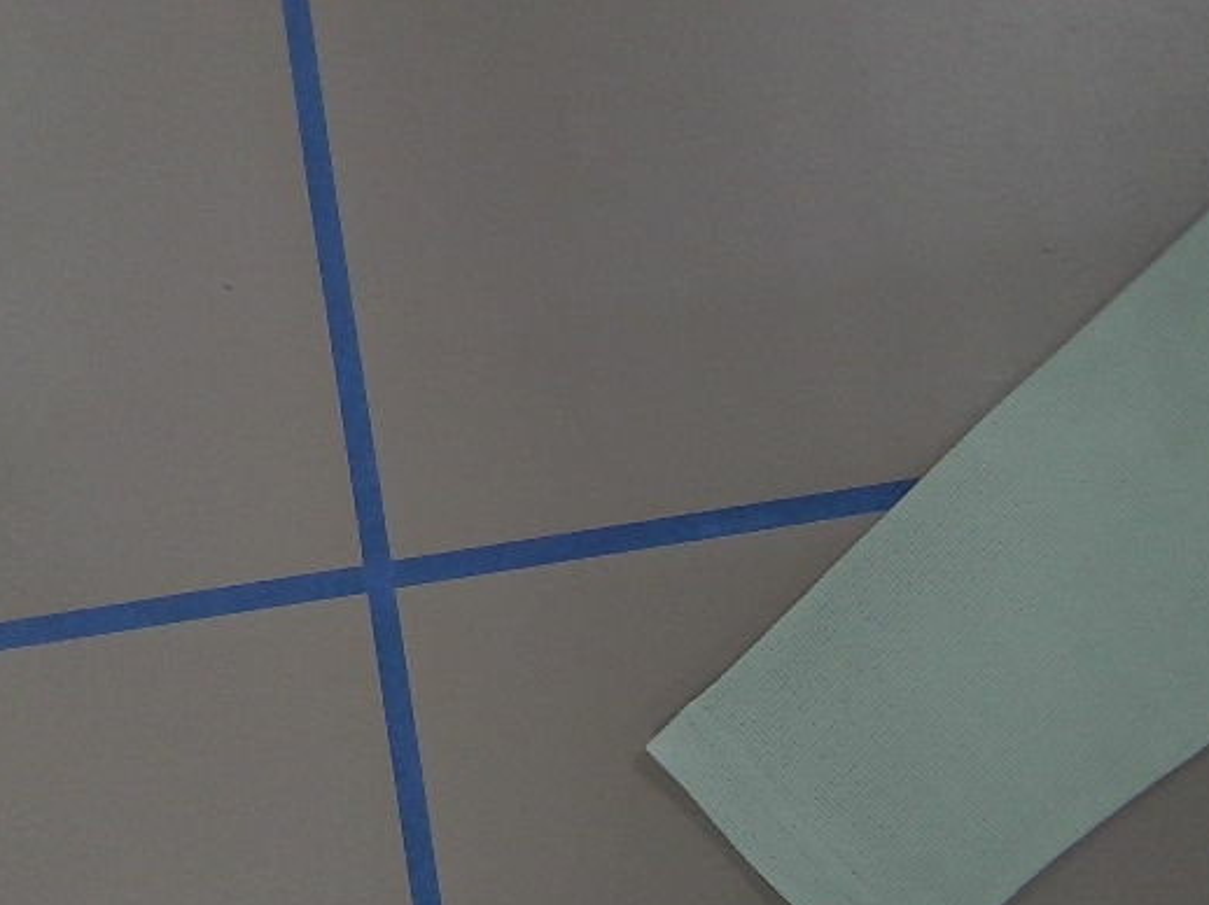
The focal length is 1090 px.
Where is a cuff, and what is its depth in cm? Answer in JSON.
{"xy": [813, 864], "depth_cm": 37.3}
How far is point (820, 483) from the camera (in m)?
0.385
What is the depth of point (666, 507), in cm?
38.5
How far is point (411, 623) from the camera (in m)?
0.384
